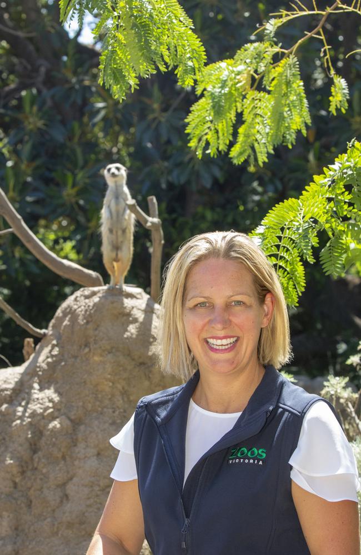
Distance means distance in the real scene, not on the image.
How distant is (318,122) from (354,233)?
17.9ft

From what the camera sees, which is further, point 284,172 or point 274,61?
point 284,172

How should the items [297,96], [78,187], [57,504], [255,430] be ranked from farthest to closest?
[78,187]
[57,504]
[297,96]
[255,430]

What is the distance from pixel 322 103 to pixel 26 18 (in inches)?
148

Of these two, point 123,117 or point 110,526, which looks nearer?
point 110,526

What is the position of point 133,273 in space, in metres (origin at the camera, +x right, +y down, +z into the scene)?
(-0.54, -0.05, 7.50)

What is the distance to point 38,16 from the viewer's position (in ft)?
25.8

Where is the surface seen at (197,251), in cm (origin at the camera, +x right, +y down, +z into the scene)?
(5, -8, 203)

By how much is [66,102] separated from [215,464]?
634 cm

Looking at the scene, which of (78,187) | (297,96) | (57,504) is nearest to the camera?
(297,96)

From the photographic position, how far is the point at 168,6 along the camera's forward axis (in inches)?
95.9

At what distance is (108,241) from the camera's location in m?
4.87

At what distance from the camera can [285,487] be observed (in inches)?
66.3

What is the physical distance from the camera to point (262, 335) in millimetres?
2135

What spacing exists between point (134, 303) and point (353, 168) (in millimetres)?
2099

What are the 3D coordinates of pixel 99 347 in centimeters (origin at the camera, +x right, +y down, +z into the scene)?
(-49, 42, 398)

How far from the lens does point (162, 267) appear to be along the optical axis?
7.44 meters

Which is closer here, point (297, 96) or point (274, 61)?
point (297, 96)

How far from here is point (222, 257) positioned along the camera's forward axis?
2.00 m

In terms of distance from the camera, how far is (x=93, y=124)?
7.34 m

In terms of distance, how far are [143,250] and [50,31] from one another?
288 centimetres

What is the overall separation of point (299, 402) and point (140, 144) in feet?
19.7

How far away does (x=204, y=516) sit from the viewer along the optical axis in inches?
67.8
